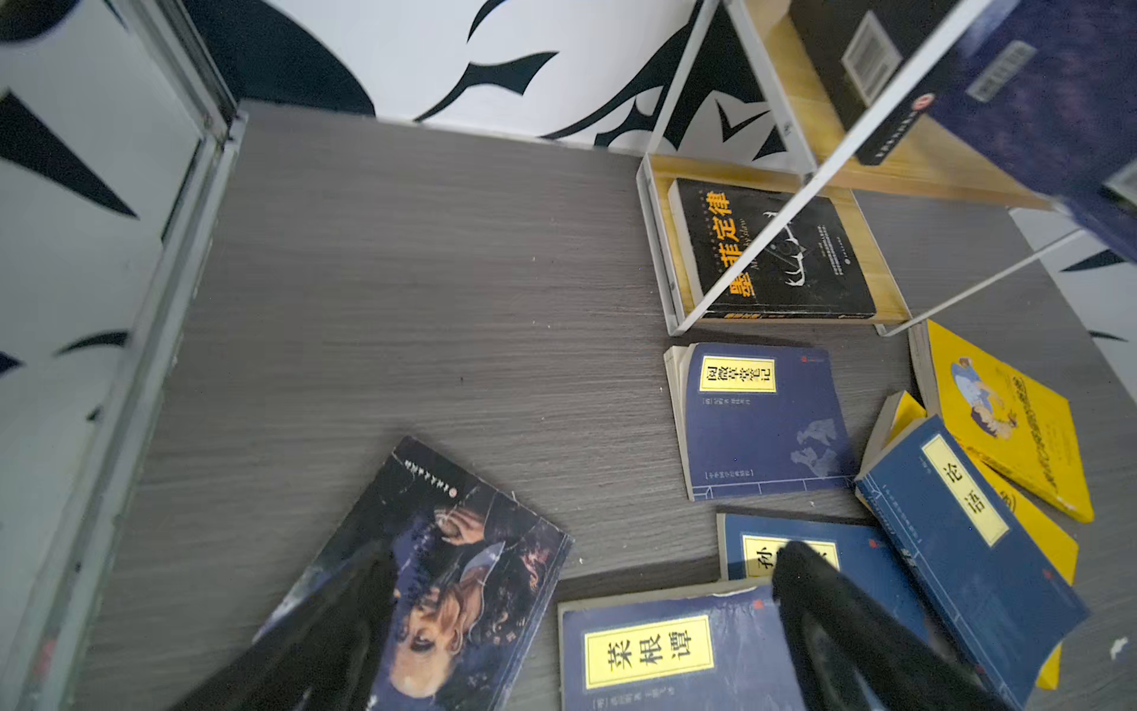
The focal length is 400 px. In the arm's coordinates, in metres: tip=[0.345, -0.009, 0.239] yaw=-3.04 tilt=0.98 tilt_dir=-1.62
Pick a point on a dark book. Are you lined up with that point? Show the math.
Dark book: at (479, 554)
Where the gripper would land if lowered straight down: (511, 571)
Gap right in the picture ≈ -0.022 m
Gap up in the picture ≈ 0.010 m
Picture right, in the arm's axes = (cos(yaw), sin(yaw)) = (cos(-3.04), sin(-3.04)) = (-0.995, -0.101)
Picture up, in the arm's axes = (-sin(yaw), cos(yaw)) = (0.101, -0.995)
Move = gap right × picture right + gap up × picture up = -0.022 × (-0.995, -0.101) + 0.010 × (0.101, -0.995) = (0.023, -0.008) m
Goal = tip + move = (0.345, -0.009) + (0.023, -0.008) = (0.368, -0.017) m
Distance to move = √(0.023² + (-0.008)²) = 0.024 m
Lined up (within 0.02 m)? 0.024 ≥ 0.02, so no
